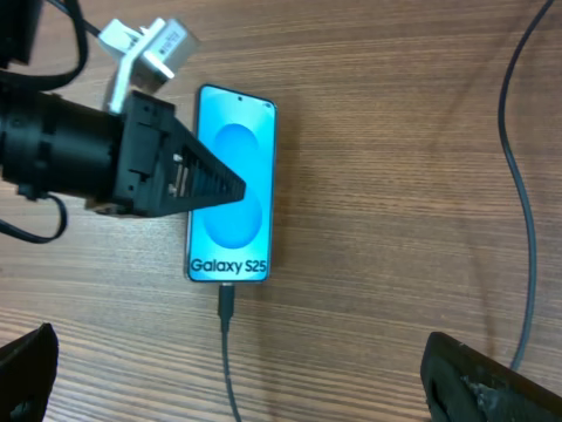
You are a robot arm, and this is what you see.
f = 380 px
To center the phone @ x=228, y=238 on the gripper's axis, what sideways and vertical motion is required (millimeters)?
9 mm to the left and 64 mm down
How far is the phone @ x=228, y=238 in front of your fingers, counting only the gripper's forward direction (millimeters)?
174 mm
